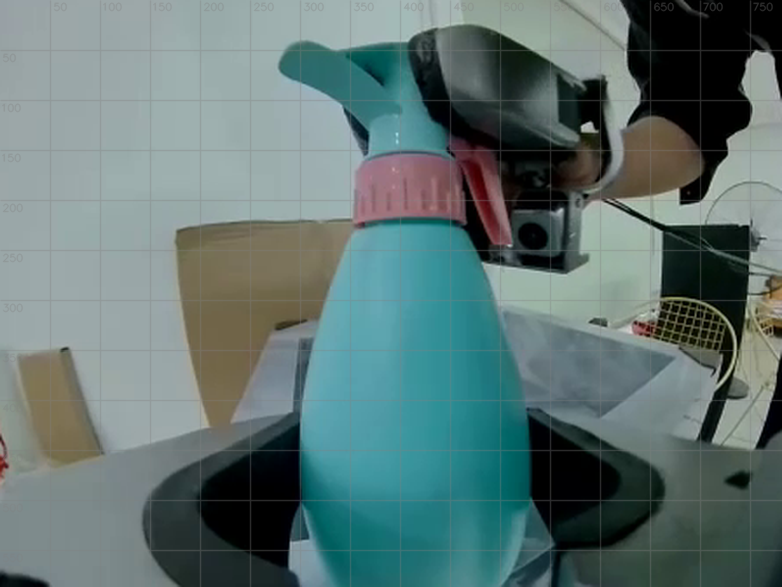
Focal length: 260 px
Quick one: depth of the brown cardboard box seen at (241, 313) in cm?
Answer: 48.8
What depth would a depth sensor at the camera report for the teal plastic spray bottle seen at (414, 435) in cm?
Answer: 6.3
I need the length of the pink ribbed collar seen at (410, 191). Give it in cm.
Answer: 3.6
